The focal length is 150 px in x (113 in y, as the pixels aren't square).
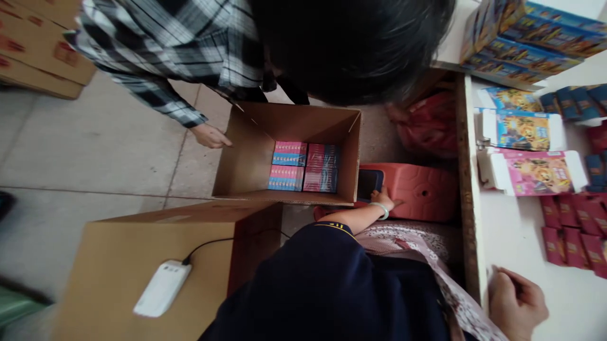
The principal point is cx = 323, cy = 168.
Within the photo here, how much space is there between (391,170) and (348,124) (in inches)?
11.86

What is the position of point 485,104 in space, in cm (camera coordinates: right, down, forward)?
(40.9, -21.6, 38.2)

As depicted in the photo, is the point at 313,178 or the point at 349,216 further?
the point at 313,178

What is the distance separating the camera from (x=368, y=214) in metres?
0.396

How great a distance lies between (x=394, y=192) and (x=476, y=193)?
229mm

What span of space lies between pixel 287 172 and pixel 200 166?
0.727 m

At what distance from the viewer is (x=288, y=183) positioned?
910 millimetres

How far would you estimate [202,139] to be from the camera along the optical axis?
1.420 ft

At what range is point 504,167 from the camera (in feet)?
1.019

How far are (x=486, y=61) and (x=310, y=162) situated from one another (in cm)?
76.5

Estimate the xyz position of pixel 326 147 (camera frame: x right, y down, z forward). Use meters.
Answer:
(0.017, -0.185, 0.965)

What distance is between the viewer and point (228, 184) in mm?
507

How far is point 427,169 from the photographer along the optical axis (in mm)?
571

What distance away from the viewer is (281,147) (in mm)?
925

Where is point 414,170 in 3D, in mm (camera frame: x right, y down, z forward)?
(327, 7, 548)

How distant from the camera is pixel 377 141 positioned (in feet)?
3.700

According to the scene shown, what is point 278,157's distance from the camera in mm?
919

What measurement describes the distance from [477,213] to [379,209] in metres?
0.207

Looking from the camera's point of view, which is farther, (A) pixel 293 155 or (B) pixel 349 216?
(A) pixel 293 155

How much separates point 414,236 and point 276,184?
74.2 cm
